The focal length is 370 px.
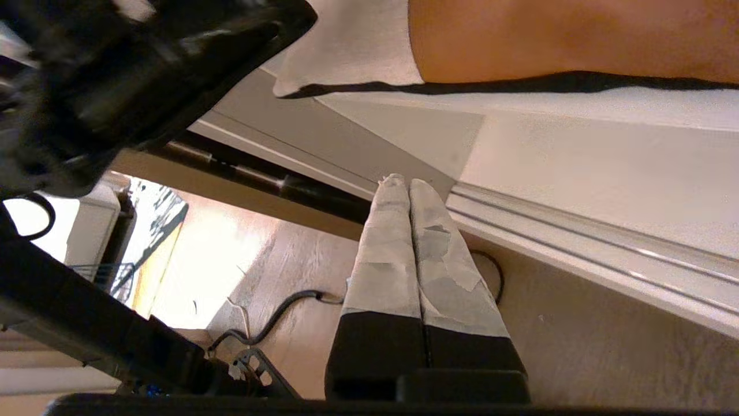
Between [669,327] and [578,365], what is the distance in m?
0.16

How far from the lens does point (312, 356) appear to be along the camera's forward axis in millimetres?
1132

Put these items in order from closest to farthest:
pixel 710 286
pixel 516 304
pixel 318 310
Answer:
pixel 710 286, pixel 516 304, pixel 318 310

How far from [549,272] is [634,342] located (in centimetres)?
18.5

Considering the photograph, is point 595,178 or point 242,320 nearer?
point 595,178

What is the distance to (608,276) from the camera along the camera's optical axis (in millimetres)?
630

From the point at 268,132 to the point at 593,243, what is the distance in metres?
0.59

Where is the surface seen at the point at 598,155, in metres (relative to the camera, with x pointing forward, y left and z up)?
(0.679, -0.415, 0.098)

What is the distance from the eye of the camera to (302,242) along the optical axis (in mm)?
1316

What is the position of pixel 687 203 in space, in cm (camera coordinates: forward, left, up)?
(57.3, -49.2, 0.8)

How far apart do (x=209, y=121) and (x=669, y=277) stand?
2.415 ft

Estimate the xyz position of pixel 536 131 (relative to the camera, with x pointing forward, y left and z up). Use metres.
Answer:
(0.772, -0.341, 0.162)

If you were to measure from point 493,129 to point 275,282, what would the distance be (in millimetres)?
940

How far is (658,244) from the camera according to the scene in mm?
588

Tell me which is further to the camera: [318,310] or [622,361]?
[318,310]

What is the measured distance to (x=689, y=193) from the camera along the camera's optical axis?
22.60 inches

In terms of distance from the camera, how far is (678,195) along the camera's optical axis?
1.913 feet

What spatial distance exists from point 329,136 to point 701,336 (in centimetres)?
68.6

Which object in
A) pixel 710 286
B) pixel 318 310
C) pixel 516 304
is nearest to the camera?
pixel 710 286

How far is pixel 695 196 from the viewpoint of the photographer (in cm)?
56.8

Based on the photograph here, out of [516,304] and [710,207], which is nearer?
[710,207]

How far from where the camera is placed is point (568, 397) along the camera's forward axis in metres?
0.67

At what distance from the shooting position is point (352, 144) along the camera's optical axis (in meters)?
0.69
